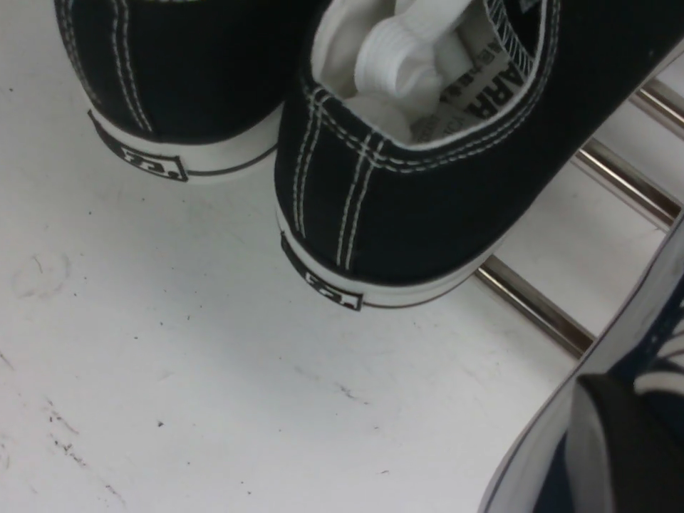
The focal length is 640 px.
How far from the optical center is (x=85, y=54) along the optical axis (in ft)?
0.516

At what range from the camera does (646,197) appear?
0.298 meters

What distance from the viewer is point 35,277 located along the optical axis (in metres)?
0.273

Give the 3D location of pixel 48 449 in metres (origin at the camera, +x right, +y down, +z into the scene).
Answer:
(-0.111, 0.074, 0.249)

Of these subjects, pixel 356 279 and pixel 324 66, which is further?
pixel 356 279

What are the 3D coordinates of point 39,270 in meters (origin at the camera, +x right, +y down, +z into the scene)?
(-0.126, 0.006, 0.274)

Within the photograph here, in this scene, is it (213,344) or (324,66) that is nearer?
(324,66)

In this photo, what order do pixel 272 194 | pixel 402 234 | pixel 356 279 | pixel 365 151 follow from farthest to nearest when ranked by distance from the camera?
pixel 272 194
pixel 356 279
pixel 402 234
pixel 365 151

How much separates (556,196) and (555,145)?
142mm

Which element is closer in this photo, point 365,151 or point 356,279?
point 365,151

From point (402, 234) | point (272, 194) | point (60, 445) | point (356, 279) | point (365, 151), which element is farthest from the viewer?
point (272, 194)

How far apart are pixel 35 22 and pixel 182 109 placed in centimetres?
20.1

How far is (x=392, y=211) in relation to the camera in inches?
5.46

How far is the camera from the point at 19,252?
0.276m

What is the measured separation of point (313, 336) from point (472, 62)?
0.132 meters

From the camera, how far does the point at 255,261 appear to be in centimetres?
28.1

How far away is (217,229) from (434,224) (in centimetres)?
15.7

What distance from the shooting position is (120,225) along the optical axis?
283 mm

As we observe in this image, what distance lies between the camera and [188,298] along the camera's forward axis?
27.3 centimetres

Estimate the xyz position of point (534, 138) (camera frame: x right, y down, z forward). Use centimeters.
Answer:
(4.6, -2.8, 15.5)

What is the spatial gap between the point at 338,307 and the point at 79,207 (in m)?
0.121

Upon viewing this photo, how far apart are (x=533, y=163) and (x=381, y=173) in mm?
51

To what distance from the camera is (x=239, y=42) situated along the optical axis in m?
0.158
